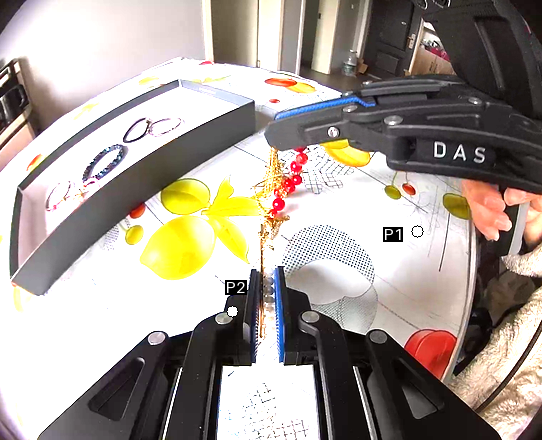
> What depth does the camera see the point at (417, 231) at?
16.5 centimetres
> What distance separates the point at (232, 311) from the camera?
8.4 centimetres
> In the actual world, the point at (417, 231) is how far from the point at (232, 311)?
17.2 centimetres
